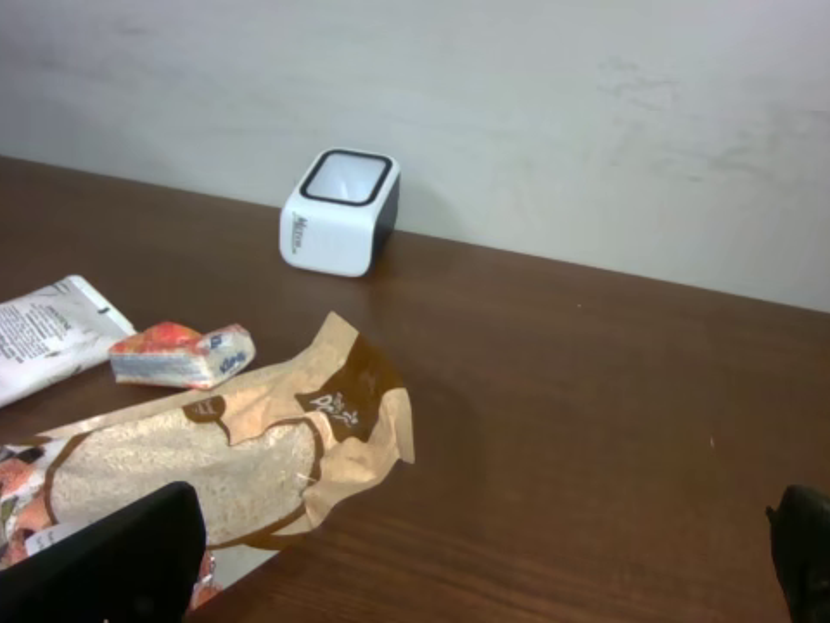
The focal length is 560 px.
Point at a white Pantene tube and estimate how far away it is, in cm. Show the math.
Pixel: (30, 340)
Edge pixels: (0, 305), (37, 390)
Apparent size = √((37 − 0)² + (390 − 305)²) = 93 px
Actual size ≈ 6.0 cm
Depth = focal length × actual size ÷ apparent size = 560 × 6.0 ÷ 93 = 36.1 cm
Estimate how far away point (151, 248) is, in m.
0.541
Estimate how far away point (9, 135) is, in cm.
70.7
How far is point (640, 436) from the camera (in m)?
0.383
